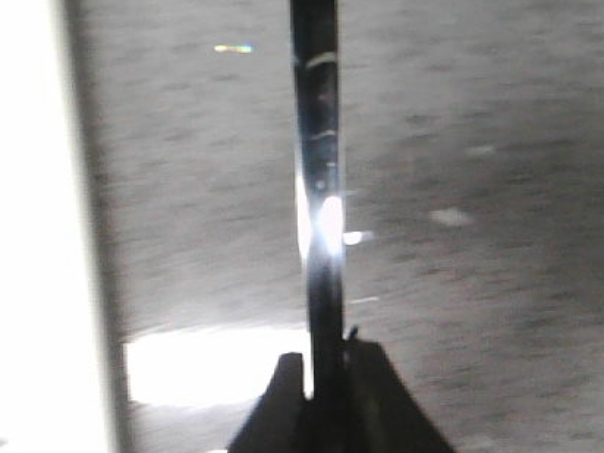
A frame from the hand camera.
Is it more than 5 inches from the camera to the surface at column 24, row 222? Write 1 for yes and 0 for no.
1
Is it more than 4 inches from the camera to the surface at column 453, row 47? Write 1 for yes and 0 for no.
1
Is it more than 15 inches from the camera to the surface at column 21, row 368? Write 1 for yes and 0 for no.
0
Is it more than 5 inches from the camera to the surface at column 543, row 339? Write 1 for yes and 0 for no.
1
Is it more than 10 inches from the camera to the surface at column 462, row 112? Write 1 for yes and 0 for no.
0
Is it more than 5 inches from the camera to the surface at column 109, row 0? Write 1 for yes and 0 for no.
1
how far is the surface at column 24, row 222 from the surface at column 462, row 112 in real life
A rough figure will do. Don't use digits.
Five inches.
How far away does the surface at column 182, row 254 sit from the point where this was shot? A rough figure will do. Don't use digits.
Nine inches.
